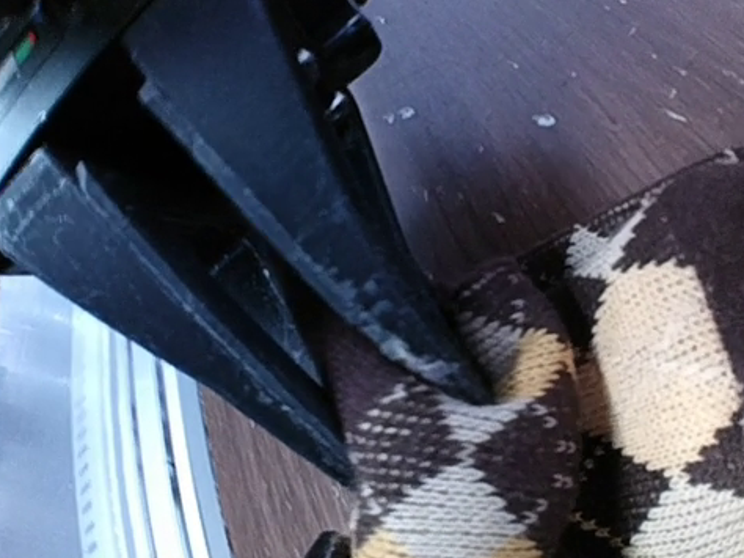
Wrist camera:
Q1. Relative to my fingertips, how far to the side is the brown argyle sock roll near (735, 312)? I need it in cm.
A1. 4.1 centimetres to the right

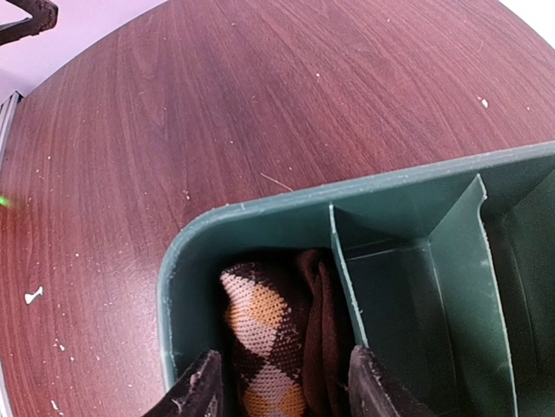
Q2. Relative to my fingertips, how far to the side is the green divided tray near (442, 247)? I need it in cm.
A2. 8.4 centimetres to the right

